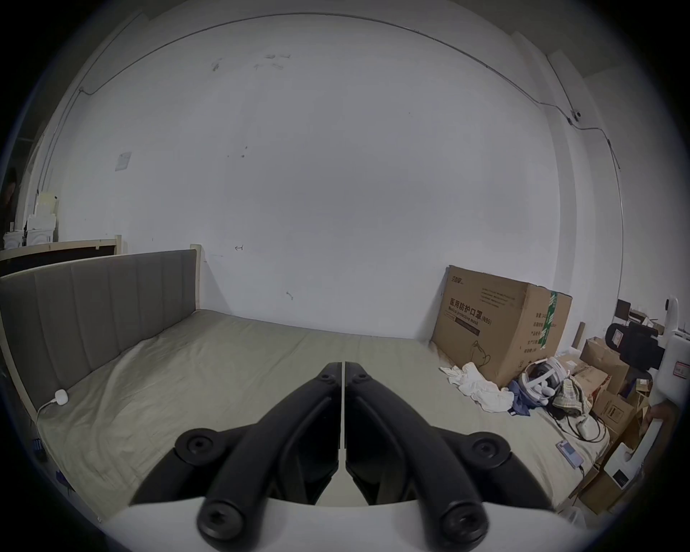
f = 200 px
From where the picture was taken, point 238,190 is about 100.0 centimetres away.
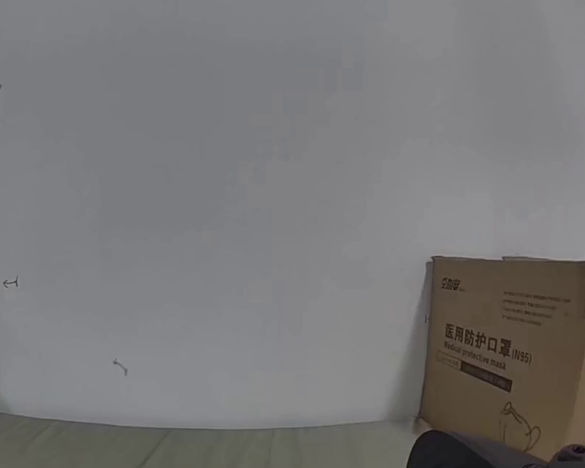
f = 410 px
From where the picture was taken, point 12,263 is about 97.5 centimetres away.
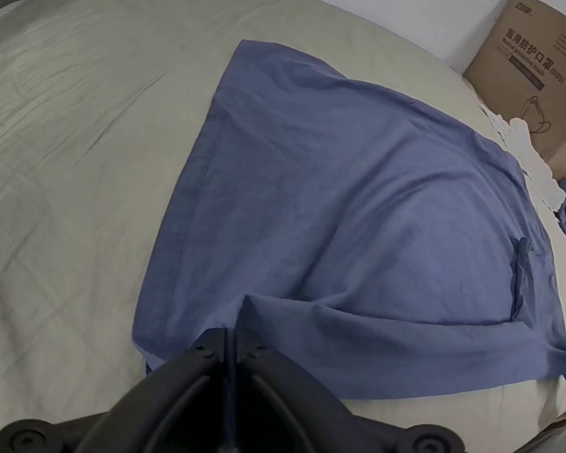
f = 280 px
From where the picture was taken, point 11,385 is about 9.0 centimetres away.
